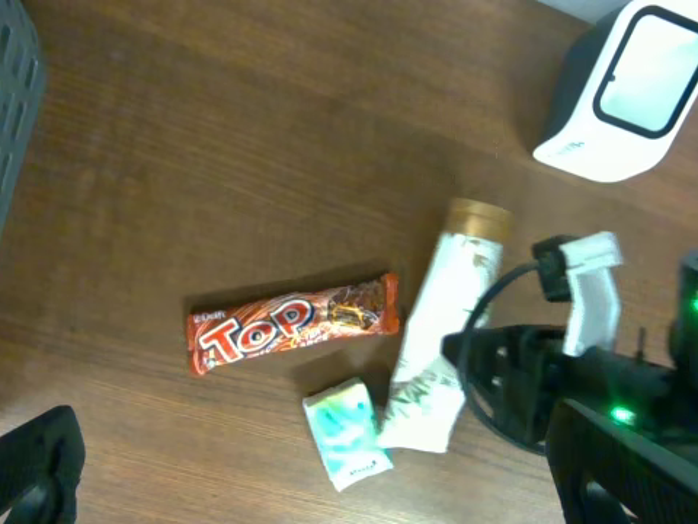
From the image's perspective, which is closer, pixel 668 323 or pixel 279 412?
pixel 279 412

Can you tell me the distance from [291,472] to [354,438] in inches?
2.49

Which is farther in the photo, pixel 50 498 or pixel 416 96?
pixel 416 96

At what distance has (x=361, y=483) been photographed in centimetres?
41.0

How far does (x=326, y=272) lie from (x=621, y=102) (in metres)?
0.271

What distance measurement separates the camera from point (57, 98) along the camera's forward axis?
35.7cm

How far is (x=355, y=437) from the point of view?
1.270 ft

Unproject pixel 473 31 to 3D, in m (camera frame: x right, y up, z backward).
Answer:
(0.112, 0.208, -0.433)

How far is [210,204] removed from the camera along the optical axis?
383mm

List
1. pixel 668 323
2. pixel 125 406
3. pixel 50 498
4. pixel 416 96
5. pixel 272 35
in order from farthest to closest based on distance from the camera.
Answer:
pixel 668 323, pixel 416 96, pixel 272 35, pixel 125 406, pixel 50 498

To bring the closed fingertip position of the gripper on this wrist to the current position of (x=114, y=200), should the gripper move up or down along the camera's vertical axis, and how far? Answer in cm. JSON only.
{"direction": "up", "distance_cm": 8.4}

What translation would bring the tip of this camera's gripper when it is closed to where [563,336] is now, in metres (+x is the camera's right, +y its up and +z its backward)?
(0.146, -0.015, -0.220)

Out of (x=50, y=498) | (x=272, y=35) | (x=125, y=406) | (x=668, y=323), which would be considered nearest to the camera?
(x=50, y=498)

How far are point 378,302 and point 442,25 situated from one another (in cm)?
25.3

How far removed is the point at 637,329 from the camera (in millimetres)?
470

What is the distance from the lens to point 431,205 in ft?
1.392

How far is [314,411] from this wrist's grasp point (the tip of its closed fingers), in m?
0.304

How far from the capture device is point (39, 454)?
3.05 inches

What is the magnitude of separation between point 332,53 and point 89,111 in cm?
20.6

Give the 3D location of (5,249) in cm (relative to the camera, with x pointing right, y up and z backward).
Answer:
(-26.8, 1.0, -34.8)

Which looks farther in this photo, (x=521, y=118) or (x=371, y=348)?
(x=521, y=118)

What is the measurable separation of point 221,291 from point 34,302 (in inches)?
5.72

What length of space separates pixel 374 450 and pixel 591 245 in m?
0.228

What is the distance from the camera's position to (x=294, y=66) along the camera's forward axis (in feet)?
1.307

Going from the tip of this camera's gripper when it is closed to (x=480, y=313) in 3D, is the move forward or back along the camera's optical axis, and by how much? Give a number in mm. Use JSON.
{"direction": "forward", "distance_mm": 279}

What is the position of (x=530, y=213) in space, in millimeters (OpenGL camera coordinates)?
(166, 45, -445)

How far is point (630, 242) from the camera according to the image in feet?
1.536
